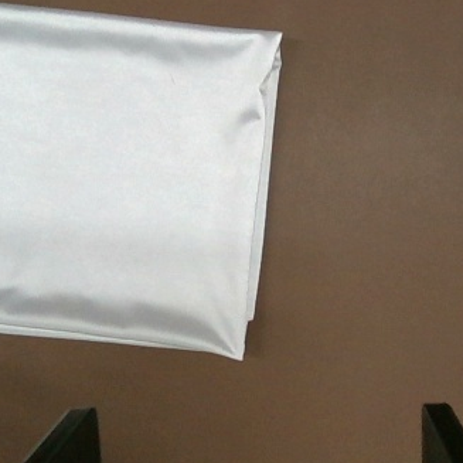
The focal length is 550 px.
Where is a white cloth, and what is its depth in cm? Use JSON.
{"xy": [57, 170], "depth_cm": 58.7}
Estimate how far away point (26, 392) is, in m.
0.60
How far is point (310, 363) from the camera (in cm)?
60.4
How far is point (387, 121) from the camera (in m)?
0.60
